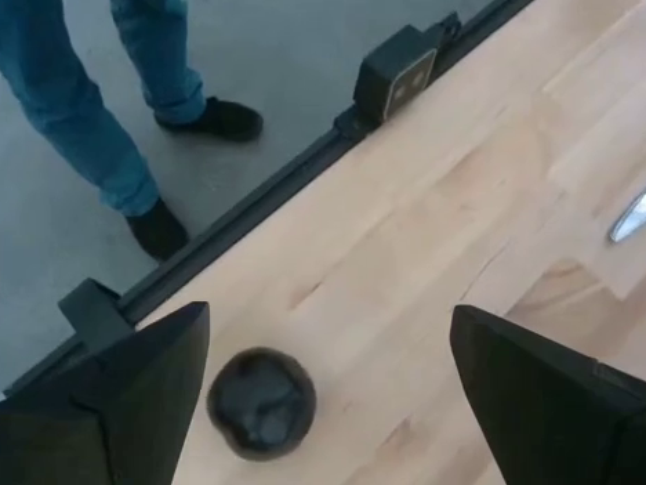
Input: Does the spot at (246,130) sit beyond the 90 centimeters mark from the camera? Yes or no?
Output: yes
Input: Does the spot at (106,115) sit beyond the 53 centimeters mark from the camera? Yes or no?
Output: yes
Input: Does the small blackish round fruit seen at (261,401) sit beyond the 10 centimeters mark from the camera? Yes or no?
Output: yes
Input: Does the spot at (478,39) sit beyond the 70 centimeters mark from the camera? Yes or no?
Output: no
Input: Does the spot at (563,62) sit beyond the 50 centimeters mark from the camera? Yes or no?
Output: no
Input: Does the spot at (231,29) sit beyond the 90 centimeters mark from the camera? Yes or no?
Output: yes
